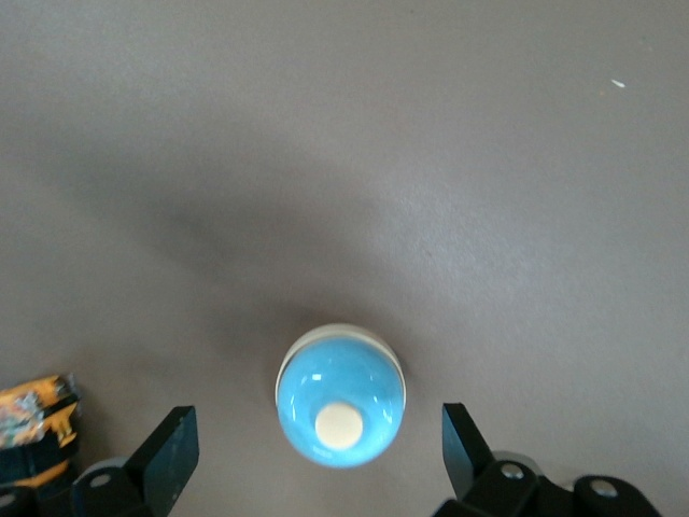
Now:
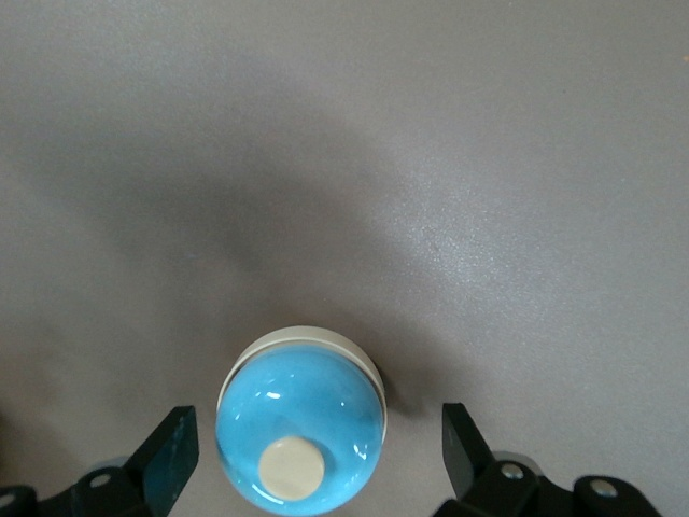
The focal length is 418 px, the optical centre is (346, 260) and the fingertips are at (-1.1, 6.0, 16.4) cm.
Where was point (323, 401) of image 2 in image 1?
[357, 377]
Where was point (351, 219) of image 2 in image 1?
[362, 238]
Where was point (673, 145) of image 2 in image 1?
[602, 158]
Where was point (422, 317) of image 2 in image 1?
[425, 308]
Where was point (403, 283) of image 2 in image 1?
[407, 284]
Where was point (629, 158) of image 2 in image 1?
[570, 171]
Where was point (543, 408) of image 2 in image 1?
[527, 371]
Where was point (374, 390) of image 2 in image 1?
[393, 367]
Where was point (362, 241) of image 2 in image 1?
[372, 255]
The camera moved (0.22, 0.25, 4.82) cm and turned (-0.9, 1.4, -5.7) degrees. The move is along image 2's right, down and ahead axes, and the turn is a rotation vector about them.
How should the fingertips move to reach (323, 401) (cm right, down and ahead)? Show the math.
Match in image 1: (357, 377)
Lens distortion: small
Without the rotation = (357, 377) rotated by (0.9, -1.4, 5.7) degrees = (335, 370)
Parallax in y = 370 - 401 = -31 px
Pixels from centre = 370 - 260 = 110 px
Depth = (focal length × move down - pixels from centre × move ahead) / parallax = (418 × 0.25 - 110 × 4.82) / (-31) = (104.5 - 530.2) / (-31) = -425.7 / (-31) = 13.7 cm
Right of the camera = (x - centre x) × depth / focal length = (323 - 346) × 13.7 / 418 = -0.8 cm
Down from the camera = (y - centre y) × depth / focal length = (401 - 260) × 13.7 / 418 = 4.6 cm
From the fingertips = (right, down, depth) - fingertips = (-0.8, 4.6, 13.7) - (-1.1, 6.0, 16.4) = (0.3, -1.4, -2.7) cm
If I closed now, would that point be between the fingertips? maybe
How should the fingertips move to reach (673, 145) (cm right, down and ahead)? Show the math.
Match in image 1: (602, 158)
Lens distortion: small
Without the rotation = (602, 158) rotated by (0.9, -1.4, 5.7) degrees = (598, 178)
Parallax in x = 598 - 673 = -75 px
Pixels from centre = 598 - 346 = 252 px
Depth = (focal length × move right - pixels from centre × move ahead) / parallax = (418 × 0.22 - 252 × 4.82) / (-75) = (91.96 - 1214.64) / (-75) = -1122.68 / (-75) = 15.0 cm
Right of the camera = (x - centre x) × depth / focal length = (673 - 346) × 15.0 / 418 = 11.7 cm
Down from the camera = (y - centre y) × depth / focal length = (145 - 260) × 15.0 / 418 = -4.1 cm
From the fingertips = (right, down, depth) - fingertips = (11.7, -4.1, 15.0) - (-1.1, 6.0, 16.4) = (12.8, -10.1, -1.4) cm
If I closed now, would that point be between the fingertips? no
